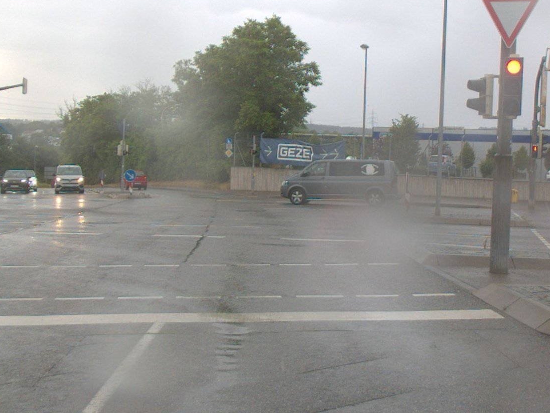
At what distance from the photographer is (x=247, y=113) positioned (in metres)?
53.6

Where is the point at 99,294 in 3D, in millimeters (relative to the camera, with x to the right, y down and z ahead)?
(-2114, 1008, 9808)

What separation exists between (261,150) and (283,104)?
526cm

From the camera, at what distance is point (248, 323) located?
7.88 m

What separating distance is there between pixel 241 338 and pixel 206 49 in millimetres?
56999

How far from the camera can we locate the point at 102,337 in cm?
736

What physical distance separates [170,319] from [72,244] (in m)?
9.03

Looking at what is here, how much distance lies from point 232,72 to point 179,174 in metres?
20.1

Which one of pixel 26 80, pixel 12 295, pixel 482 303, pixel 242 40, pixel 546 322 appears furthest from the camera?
pixel 242 40

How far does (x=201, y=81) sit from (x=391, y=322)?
5535 centimetres

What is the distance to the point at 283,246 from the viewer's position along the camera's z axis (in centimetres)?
1571

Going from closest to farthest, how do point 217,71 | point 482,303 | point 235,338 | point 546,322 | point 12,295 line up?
point 235,338 → point 546,322 → point 482,303 → point 12,295 → point 217,71

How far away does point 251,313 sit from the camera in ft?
27.7

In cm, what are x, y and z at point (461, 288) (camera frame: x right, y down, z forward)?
(237, 99, 1024)

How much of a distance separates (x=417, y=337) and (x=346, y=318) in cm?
109

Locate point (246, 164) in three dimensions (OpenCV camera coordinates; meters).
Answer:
(-1.90, -2.74, 54.45)

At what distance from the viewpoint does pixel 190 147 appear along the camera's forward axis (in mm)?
71336

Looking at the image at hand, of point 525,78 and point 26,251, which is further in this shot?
point 26,251

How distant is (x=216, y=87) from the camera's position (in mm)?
56646

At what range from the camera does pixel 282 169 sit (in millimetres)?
49548

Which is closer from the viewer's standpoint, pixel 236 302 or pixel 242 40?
pixel 236 302

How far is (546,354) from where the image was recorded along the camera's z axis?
27.2 ft

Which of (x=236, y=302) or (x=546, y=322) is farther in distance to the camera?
(x=236, y=302)
